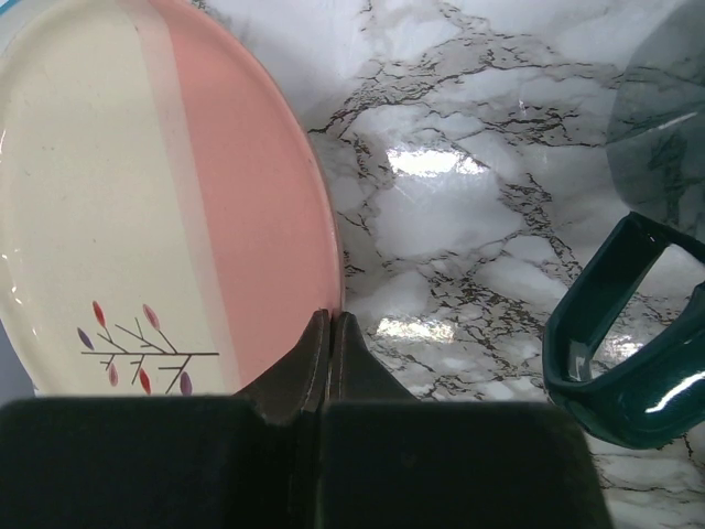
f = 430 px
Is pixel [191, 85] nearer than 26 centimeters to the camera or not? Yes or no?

yes

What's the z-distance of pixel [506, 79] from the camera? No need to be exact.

approx. 15 centimeters

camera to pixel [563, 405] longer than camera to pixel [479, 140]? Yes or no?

no

